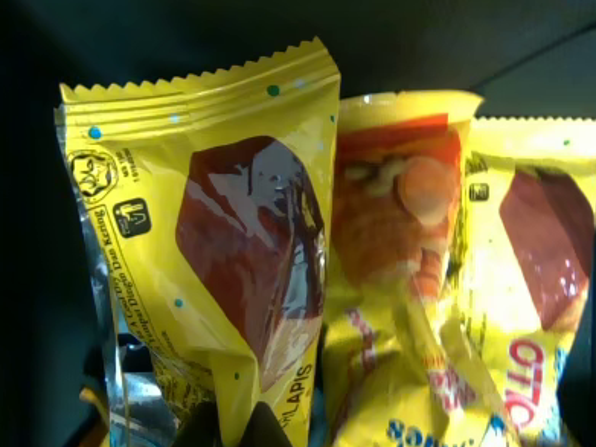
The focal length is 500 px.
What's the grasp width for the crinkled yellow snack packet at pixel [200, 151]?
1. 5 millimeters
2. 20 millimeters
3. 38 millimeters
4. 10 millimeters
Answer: 3. 38 millimeters
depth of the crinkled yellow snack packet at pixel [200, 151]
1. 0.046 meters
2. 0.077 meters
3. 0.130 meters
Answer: 2. 0.077 meters
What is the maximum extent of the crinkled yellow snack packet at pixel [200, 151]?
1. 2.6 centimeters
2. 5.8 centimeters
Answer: 2. 5.8 centimeters
